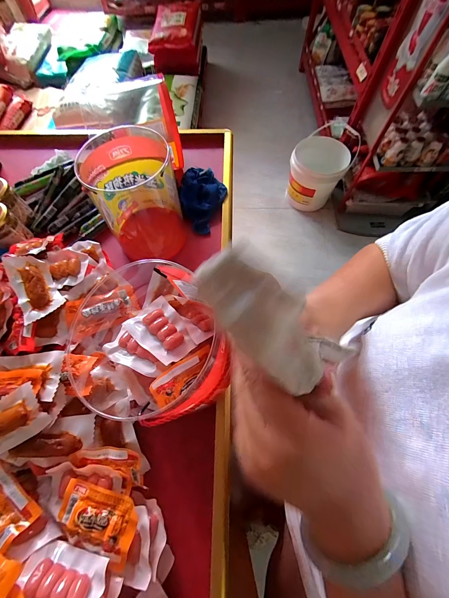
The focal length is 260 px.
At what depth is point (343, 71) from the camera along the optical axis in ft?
5.826

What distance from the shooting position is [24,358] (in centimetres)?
35.7

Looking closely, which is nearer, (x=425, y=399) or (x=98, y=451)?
(x=425, y=399)

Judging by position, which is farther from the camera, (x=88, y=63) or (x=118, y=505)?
(x=88, y=63)

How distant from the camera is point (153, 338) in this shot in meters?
0.349

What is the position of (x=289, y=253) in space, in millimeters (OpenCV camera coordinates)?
(325, -239, 1351)

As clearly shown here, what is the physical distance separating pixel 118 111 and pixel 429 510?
1771mm

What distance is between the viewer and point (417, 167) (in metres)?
1.092

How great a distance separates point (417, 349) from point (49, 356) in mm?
413

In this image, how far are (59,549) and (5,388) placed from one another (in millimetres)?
193

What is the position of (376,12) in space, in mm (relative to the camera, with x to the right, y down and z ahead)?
(682, -1305, 1172)

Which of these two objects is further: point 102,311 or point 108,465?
point 102,311

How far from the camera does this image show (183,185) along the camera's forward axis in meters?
0.535

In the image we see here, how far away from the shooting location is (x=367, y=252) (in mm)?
373

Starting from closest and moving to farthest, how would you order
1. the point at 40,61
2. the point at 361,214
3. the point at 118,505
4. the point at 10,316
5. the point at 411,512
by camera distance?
1. the point at 411,512
2. the point at 118,505
3. the point at 10,316
4. the point at 361,214
5. the point at 40,61

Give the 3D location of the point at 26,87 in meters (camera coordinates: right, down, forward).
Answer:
(-1.482, -1.583, 1.786)

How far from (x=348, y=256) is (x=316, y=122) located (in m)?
1.238

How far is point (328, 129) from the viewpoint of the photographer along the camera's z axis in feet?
4.505

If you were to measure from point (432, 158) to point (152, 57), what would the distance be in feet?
5.871

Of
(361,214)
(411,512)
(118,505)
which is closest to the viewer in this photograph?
(411,512)

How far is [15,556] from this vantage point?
0.919 ft

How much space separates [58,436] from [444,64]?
1293 mm

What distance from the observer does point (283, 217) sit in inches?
57.97
